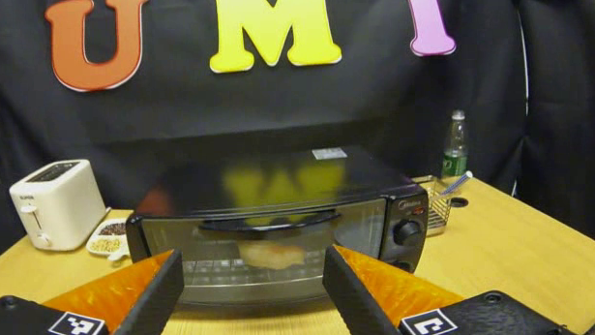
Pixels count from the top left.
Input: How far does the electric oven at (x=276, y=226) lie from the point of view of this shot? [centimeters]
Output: approximately 29.0 centimeters
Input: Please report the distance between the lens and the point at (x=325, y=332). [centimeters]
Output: approximately 33.0 centimeters
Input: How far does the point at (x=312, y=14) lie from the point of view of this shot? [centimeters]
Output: approximately 68.4 centimeters
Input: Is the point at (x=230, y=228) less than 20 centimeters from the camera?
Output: no
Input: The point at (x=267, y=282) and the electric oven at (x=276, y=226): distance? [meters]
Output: approximately 0.103 meters
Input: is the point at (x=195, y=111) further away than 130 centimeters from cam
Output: no
